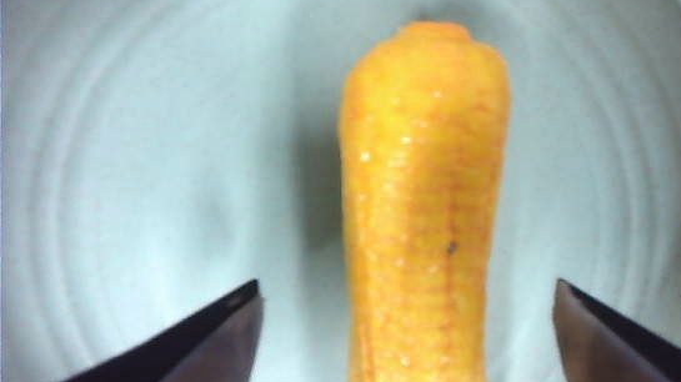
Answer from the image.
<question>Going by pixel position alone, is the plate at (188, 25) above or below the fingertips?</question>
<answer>above</answer>
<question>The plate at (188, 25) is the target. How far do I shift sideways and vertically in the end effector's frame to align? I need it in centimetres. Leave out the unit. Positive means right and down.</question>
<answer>-5.8, -5.8</answer>
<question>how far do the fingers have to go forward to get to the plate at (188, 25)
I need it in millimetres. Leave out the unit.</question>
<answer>38</answer>
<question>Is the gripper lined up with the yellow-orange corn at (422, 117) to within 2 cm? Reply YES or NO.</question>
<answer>NO</answer>
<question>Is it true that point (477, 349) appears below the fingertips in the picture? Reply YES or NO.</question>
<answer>YES</answer>
